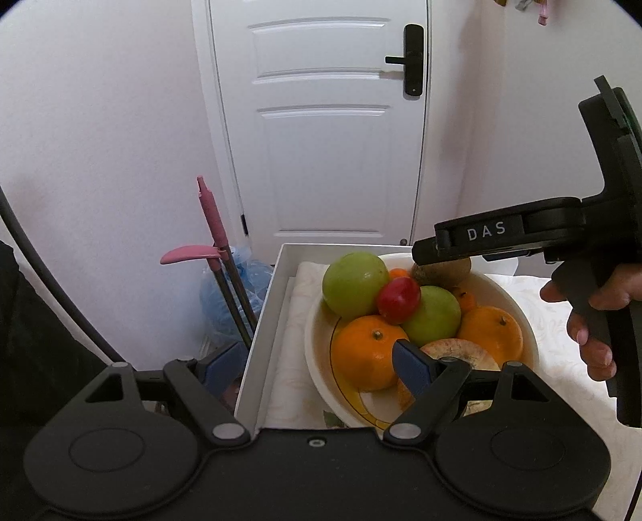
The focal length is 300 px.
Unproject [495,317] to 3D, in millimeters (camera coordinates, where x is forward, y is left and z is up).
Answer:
(200, -137, -31)

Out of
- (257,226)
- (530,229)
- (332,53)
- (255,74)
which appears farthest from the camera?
(257,226)

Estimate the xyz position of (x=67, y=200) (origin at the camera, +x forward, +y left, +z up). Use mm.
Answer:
(416, 487, 150)

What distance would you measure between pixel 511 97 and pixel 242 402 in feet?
3.11

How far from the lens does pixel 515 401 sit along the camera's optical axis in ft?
0.21

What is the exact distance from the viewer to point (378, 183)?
3.738ft

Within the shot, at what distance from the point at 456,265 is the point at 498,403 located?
190 millimetres

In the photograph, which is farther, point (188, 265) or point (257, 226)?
point (257, 226)

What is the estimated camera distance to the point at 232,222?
1.30 meters

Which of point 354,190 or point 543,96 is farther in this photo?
point 354,190

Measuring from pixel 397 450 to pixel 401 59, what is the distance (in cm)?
108.3

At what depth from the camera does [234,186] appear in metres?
1.19

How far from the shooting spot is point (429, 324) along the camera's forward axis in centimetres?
20.8

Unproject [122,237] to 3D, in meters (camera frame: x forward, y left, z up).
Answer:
(0.605, 0.469, 0.096)

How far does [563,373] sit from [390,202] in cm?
106.8

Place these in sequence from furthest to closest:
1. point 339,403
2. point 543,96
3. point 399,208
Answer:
1. point 399,208
2. point 543,96
3. point 339,403

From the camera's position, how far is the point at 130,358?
0.63m

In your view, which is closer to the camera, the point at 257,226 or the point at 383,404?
the point at 383,404

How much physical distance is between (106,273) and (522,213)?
2.374ft

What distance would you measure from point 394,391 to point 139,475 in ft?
0.67

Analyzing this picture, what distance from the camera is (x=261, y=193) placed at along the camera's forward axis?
3.983 feet

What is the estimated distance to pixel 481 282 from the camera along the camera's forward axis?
26.2cm

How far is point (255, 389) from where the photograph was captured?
201 millimetres
